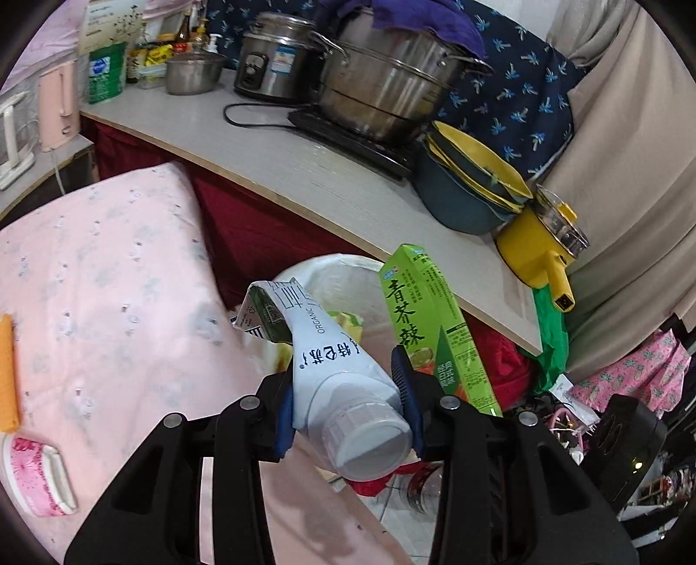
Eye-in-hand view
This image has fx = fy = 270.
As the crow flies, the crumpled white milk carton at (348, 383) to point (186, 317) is 21.3 centimeters.
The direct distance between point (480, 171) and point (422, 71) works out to 21.8 centimeters.
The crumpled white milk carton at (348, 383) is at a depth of 9.1 centimeters.
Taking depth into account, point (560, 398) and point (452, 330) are 87.4 centimeters apart.
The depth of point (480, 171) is 35.1 centimeters.
